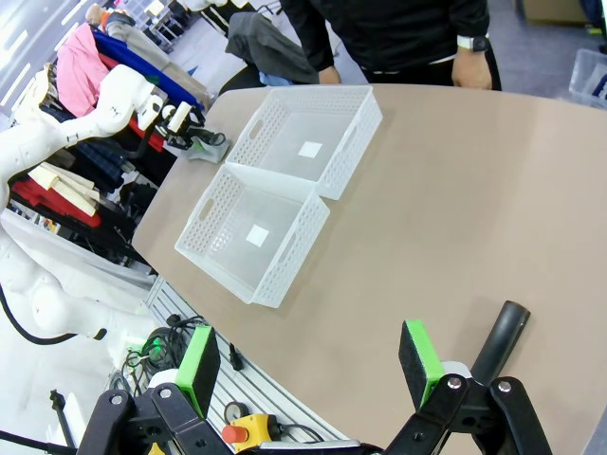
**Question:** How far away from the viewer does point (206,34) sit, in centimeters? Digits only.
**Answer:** 518.0

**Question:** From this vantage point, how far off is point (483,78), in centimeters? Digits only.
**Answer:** 59.2

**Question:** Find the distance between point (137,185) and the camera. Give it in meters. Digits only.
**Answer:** 3.423

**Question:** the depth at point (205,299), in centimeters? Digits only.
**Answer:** 69.1

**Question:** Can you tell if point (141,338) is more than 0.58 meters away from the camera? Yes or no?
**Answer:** Yes.

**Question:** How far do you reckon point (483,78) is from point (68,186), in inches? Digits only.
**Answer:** 78.9

